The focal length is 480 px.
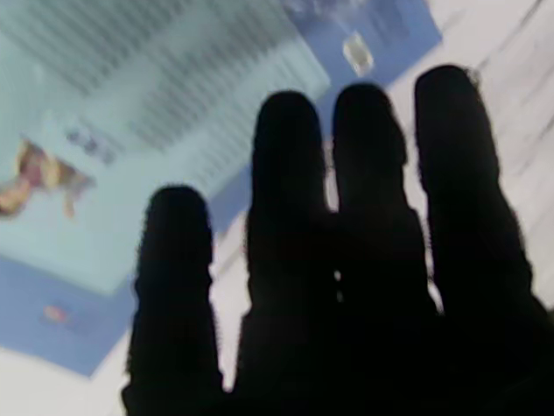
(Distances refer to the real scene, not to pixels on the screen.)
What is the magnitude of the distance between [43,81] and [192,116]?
0.050 m

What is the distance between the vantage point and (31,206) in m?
0.178

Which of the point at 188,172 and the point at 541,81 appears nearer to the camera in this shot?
the point at 188,172

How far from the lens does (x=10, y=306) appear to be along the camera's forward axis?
196 mm

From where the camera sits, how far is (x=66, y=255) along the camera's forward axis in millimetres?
195

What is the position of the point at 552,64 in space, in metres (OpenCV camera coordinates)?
(0.185, -0.097, 0.292)

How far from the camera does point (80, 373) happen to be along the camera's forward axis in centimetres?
23.4

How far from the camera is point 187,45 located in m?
0.172

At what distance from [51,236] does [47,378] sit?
0.248ft

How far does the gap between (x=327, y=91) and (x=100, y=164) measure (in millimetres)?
98

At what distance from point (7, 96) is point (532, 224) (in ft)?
1.350

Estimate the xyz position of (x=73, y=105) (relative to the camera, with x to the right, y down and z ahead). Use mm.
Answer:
(-65, -34, 165)

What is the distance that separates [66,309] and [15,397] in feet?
0.155

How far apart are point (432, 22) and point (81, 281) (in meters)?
0.195

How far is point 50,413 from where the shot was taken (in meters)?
0.239

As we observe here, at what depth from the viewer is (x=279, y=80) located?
19.7 cm

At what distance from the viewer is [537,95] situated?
30.2cm

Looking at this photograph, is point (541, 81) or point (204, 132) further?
point (541, 81)

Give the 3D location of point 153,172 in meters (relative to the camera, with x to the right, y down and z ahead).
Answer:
(-0.046, -0.014, 0.193)

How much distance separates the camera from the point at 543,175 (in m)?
0.368
